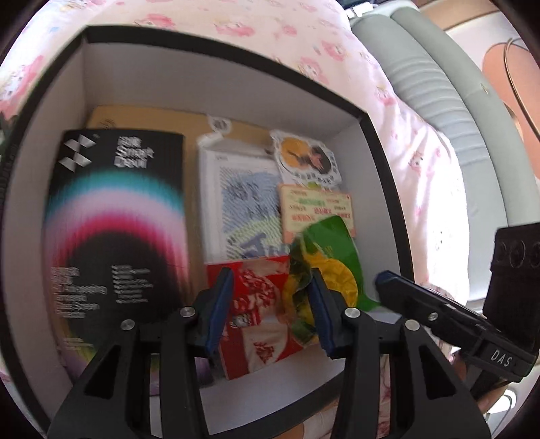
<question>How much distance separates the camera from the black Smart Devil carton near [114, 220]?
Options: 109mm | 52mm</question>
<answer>109mm</answer>
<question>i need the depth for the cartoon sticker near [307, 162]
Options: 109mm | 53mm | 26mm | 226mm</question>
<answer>226mm</answer>
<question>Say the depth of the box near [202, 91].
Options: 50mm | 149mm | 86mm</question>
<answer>149mm</answer>
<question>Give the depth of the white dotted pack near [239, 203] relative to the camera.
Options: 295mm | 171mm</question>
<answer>171mm</answer>
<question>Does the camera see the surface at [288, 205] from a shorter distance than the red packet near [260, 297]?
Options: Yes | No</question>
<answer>No</answer>
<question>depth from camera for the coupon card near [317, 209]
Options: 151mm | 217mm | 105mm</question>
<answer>217mm</answer>
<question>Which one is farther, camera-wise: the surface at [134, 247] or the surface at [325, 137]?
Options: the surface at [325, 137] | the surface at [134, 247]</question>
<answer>the surface at [325, 137]</answer>
